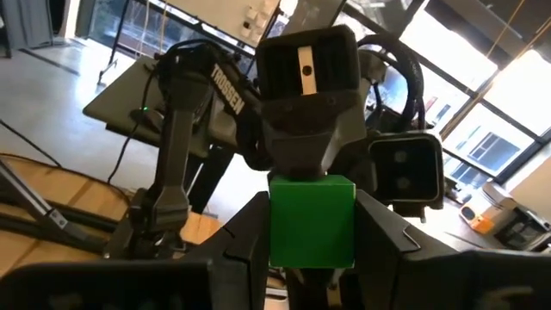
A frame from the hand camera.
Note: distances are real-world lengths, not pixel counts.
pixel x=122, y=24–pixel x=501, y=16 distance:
13.4 ft
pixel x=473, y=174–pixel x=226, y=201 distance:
12.6 ft
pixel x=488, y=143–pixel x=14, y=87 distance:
17.3 ft
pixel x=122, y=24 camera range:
9.3 ft
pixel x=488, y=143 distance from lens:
12.8 ft
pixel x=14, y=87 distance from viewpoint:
6.7 ft
